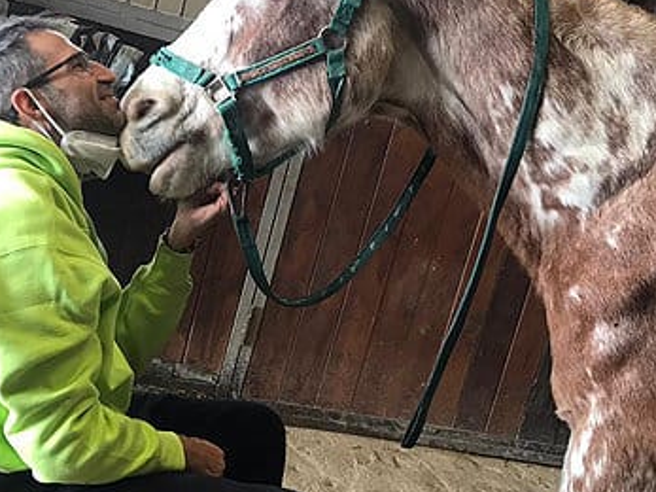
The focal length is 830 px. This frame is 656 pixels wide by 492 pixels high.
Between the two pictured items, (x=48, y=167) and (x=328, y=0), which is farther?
(x=328, y=0)

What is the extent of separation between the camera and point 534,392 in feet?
10.6

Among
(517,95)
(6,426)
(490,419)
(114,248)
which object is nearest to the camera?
(6,426)

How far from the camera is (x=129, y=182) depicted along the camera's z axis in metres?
2.68

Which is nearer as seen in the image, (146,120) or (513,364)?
(146,120)

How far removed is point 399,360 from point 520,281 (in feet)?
1.82

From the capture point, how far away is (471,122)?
4.97ft

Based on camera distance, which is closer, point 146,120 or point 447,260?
point 146,120

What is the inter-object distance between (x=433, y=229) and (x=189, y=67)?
65.5 inches

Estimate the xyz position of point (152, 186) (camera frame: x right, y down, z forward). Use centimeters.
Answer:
(-32, -11, 152)

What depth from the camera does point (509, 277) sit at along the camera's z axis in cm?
312

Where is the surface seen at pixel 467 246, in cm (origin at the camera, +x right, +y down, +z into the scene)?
(52, 0, 303)

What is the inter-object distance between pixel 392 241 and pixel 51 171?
1.85 metres

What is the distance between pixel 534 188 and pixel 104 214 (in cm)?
162

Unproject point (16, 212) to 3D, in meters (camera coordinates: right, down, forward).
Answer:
(-0.40, -0.04, 1.10)

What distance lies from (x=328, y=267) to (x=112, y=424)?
5.89 feet

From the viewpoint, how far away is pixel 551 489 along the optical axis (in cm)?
306

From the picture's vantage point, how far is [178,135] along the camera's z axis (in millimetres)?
1475

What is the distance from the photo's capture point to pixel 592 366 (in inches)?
55.5

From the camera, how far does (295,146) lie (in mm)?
1536

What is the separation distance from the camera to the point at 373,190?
289 cm

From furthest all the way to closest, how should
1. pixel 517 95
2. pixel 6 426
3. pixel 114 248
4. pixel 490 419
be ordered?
pixel 490 419, pixel 114 248, pixel 517 95, pixel 6 426

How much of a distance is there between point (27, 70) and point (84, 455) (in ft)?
2.03
